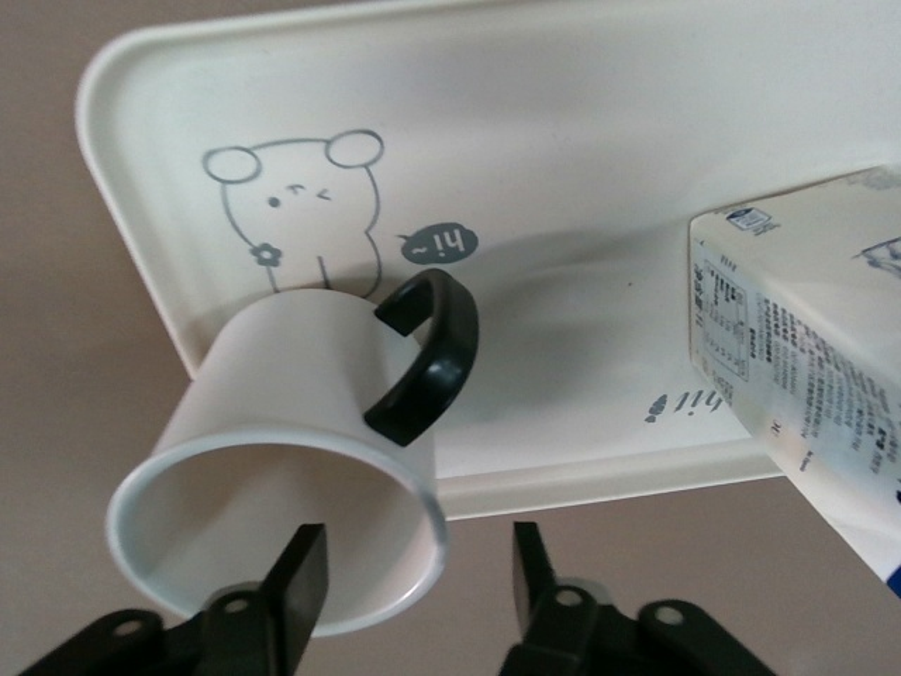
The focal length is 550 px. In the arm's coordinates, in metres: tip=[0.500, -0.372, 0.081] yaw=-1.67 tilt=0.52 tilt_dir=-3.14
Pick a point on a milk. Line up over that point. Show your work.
Milk: at (803, 366)
Going straight down, the gripper lands at: (420, 541)
Error right in the image ~ 0.117 m
Error up in the image ~ 0.045 m
Image right, in the arm's axes = (cos(yaw), sin(yaw)) = (cos(-1.67), sin(-1.67)) = (-0.099, -0.995)
Image up, in the arm's axes = (-sin(yaw), cos(yaw)) = (0.995, -0.099)
Move = error right * image right + error up * image up = 0.117 * (-0.099, -0.995) + 0.045 * (0.995, -0.099) = (0.033, -0.121) m
New position = tip + move = (0.500, -0.372) + (0.033, -0.121) = (0.533, -0.493) m
Distance to move = sqrt(0.033**2 + (-0.121)**2) = 0.125 m
Lined up before moving (within 0.02 m)? 0.125 >= 0.02, so no
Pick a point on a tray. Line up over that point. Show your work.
Tray: at (563, 169)
Going straight down, the gripper lands at: (420, 541)
Error right in the image ~ 0.056 m
Error up in the image ~ 0.086 m
Image right, in the arm's axes = (cos(yaw), sin(yaw)) = (cos(-1.67), sin(-1.67)) = (-0.099, -0.995)
Image up, in the arm's axes = (-sin(yaw), cos(yaw)) = (0.995, -0.099)
Move = error right * image right + error up * image up = 0.056 * (-0.099, -0.995) + 0.086 * (0.995, -0.099) = (0.080, -0.064) m
New position = tip + move = (0.500, -0.372) + (0.080, -0.064) = (0.580, -0.436) m
Distance to move = sqrt(0.080**2 + (-0.064)**2) = 0.102 m
Lined up before moving (within 0.02 m)? 0.102 >= 0.02, so no
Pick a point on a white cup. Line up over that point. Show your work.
White cup: at (280, 380)
Going straight down, the gripper lands at: (420, 541)
Error right in the image ~ -0.035 m
Error up in the image ~ 0.052 m
Image right, in the arm's axes = (cos(yaw), sin(yaw)) = (cos(-1.67), sin(-1.67)) = (-0.099, -0.995)
Image up, in the arm's axes = (-sin(yaw), cos(yaw)) = (0.995, -0.099)
Move = error right * image right + error up * image up = -0.035 * (-0.099, -0.995) + 0.052 * (0.995, -0.099) = (0.055, 0.030) m
New position = tip + move = (0.500, -0.372) + (0.055, 0.030) = (0.555, -0.342) m
Distance to move = sqrt(0.055**2 + 0.030**2) = 0.063 m
Lined up before moving (within 0.02 m)? 0.063 >= 0.02, so no
